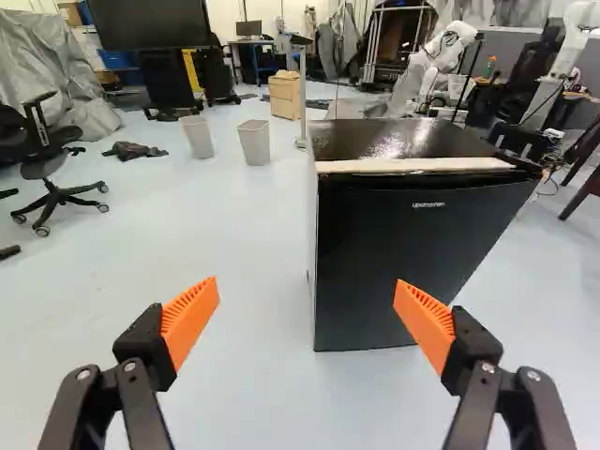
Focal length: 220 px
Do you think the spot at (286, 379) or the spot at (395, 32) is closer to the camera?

The spot at (286, 379).

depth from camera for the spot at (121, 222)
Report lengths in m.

1.605 metres.

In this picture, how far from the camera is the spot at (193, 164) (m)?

2.345 metres.

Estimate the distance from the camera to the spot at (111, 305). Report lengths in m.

1.090 metres.

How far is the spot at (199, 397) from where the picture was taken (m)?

0.790 metres.

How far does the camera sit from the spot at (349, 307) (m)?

0.724 metres.

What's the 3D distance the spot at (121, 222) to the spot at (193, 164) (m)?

0.996 metres.

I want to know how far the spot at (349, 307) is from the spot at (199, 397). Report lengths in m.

0.629 metres.

